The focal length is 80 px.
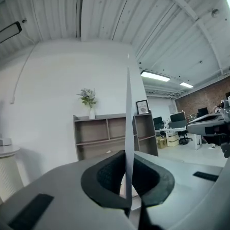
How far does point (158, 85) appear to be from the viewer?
3629 mm

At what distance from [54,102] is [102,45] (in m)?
1.320

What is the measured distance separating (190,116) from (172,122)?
0.790 m

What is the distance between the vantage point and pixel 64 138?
0.764m

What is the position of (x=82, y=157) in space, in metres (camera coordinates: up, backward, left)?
(-0.458, -0.754, 0.363)

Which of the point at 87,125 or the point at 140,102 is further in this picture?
the point at 140,102

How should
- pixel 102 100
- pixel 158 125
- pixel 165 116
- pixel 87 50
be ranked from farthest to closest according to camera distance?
pixel 165 116, pixel 158 125, pixel 87 50, pixel 102 100

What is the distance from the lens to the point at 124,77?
111.6cm

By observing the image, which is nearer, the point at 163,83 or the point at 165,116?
the point at 163,83

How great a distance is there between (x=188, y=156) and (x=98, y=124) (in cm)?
239.8

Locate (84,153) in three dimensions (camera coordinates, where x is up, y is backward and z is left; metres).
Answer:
(-0.419, -0.778, 0.338)

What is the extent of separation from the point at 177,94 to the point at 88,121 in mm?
6050

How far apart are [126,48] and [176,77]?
320.8 centimetres

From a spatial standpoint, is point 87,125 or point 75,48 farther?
point 75,48

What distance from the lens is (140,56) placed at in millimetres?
1919

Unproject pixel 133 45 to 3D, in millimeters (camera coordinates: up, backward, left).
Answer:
(1814, -1525, -432)

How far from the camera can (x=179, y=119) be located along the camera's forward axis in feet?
7.628

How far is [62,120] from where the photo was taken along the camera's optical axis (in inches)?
31.40

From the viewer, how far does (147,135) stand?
0.988 meters

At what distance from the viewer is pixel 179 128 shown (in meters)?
2.255

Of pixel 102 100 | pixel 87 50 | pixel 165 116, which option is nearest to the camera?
pixel 102 100

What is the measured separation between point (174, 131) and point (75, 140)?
10.817ft

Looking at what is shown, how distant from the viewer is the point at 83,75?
0.960 meters
